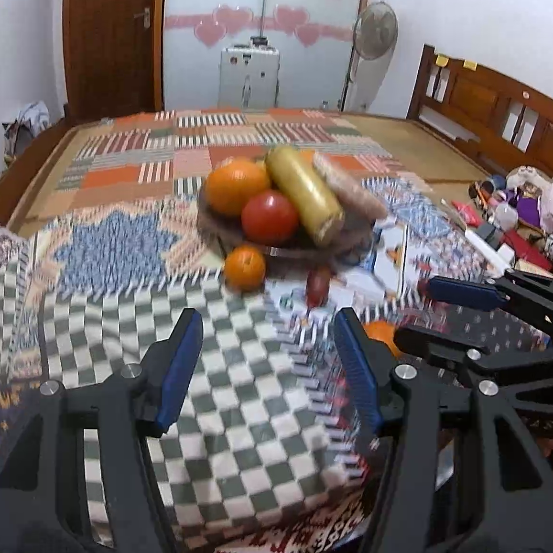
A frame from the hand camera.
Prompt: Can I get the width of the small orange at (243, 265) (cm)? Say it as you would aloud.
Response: three centimetres

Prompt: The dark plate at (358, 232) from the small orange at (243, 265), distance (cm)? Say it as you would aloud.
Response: thirteen centimetres

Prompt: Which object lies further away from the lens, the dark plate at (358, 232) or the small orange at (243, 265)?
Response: the dark plate

